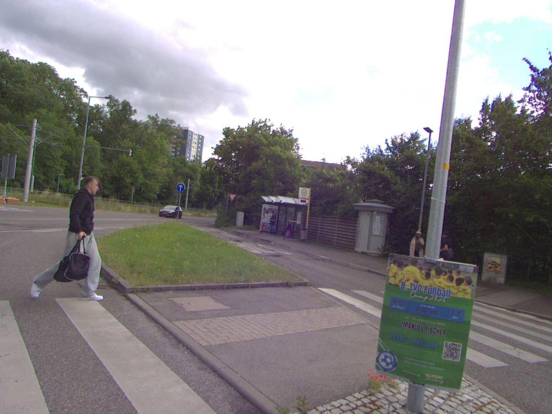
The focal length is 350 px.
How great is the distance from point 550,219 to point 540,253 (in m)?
2.88

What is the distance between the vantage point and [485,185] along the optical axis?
14775 mm

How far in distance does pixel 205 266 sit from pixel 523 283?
13.5 m

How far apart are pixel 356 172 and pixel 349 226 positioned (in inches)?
160

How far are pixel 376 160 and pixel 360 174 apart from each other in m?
2.04

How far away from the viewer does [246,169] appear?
133 ft

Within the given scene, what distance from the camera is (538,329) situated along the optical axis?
732 centimetres

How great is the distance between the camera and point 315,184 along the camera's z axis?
79.6 feet

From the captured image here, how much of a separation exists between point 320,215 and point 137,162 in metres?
62.0

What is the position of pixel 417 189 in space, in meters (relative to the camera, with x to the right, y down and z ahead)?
(7.28, -0.90, 17.95)

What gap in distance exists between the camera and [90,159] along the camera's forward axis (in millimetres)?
71042

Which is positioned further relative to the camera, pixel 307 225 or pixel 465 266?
pixel 307 225

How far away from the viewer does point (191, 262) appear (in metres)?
8.44

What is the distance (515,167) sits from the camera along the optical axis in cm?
1275

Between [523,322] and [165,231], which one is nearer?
[523,322]

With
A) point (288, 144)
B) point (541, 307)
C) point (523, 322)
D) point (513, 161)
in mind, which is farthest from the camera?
point (288, 144)

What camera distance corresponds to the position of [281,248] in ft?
61.5

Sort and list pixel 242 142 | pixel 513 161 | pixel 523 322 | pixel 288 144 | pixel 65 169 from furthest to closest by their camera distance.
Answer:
pixel 65 169 > pixel 242 142 > pixel 288 144 > pixel 513 161 > pixel 523 322

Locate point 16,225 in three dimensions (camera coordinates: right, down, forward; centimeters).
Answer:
(-944, 68, 1332)

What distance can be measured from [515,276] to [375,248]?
20.3 feet

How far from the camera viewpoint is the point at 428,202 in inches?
729

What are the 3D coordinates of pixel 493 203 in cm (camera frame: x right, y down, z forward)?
(893, -14, 1410)
